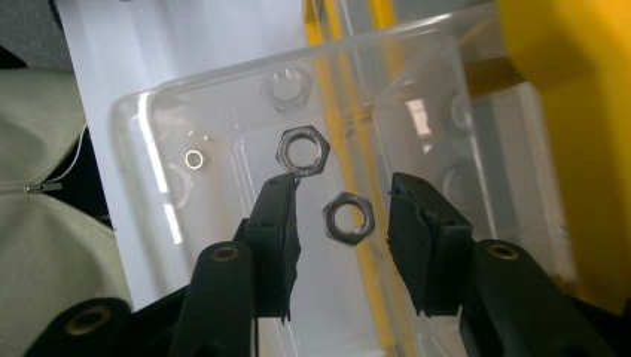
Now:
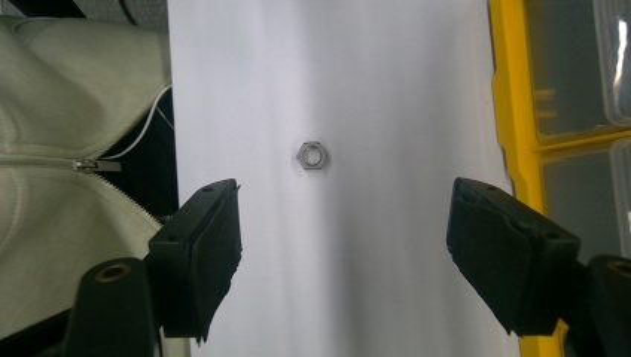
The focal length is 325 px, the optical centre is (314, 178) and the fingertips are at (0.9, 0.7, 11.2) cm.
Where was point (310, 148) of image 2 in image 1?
[191, 154]
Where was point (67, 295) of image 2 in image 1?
[38, 277]
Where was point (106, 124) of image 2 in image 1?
[46, 155]
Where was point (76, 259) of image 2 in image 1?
[39, 254]
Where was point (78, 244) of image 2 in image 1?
[39, 243]
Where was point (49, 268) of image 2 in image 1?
[20, 261]
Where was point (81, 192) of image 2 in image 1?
[33, 208]
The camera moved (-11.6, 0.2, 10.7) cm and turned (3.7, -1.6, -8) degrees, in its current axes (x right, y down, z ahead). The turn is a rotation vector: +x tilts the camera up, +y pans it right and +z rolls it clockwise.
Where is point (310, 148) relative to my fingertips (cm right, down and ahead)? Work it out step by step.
Same point in image 1: (191, 154)
Lens distortion: small
Without the rotation = (191, 154) rotated by (-3.7, 1.6, 8) degrees = (205, 159)
Disparity in x = 205 - 310 = -105 px
Pixels from centre = 205 - 314 = -109 px
Depth = (focal length * move right - pixels from centre * move ahead) / disparity = (325 * (-11.6) - (-109) * 10.7) / (-105) = (-3770 - (-1166.3)) / (-105) = -2603.7 / (-105) = 24.8 cm
Right of the camera = (x - centre x) * depth / focal length = (310 - 314) * 24.8 / 325 = -0.3 cm
Down from the camera = (y - centre y) * depth / focal length = (148 - 178) * 24.8 / 325 = -2.3 cm
Offset = (right, down, depth) - fingertips = (-0.3, -2.3, 24.8) - (0.9, 0.7, 11.2) = (-1.2, -3.0, 13.6) cm
Between the fingers? no
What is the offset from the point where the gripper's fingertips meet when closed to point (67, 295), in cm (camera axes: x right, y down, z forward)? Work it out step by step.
Same point in image 1: (38, 277)
Lens distortion: small
Without the rotation = (38, 277) rotated by (-3.7, 1.6, 8) degrees = (36, 259)
Disparity in y = 259 - 295 = -36 px
Pixels from centre = 259 - 178 = 81 px
Depth = (focal length * move down - pixels from centre * move ahead) / disparity = (325 * 0.2 - 81 * 10.7) / (-36) = (65 - 866.7) / (-36) = -801.7 / (-36) = 22.3 cm
Right of the camera ≈ -17.2 cm
Down from the camera ≈ 8.1 cm
Offset = (right, down, depth) - fingertips = (-17.2, 8.1, 22.3) - (0.9, 0.7, 11.2) = (-18.1, 7.4, 11.1) cm
Between the fingers? no
